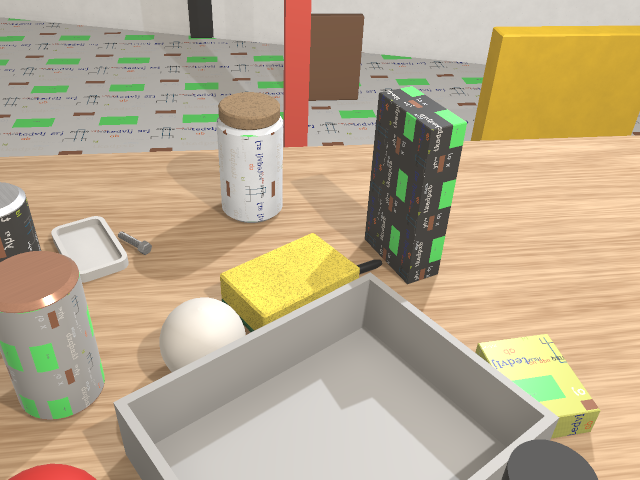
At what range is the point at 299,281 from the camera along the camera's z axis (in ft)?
1.923

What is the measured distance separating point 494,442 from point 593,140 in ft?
1.914

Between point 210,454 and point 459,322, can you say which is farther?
point 459,322

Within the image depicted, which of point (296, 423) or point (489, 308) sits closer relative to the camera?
point (296, 423)

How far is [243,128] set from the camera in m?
0.648

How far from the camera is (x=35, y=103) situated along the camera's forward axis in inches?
108.81

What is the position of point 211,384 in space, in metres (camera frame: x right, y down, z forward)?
(-0.083, 0.111, 0.488)

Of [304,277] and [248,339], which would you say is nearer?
[248,339]

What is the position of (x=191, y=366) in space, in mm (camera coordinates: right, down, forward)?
(-95, 93, 468)

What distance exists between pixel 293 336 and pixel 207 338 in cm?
7.4

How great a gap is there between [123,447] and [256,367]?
116 millimetres

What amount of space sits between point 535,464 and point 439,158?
1.251 feet

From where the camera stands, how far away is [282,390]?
0.526 meters

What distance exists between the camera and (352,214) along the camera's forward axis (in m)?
0.743

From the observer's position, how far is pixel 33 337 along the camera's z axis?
44.0 cm

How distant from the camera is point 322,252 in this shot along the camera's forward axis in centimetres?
62.2

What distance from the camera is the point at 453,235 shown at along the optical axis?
717mm
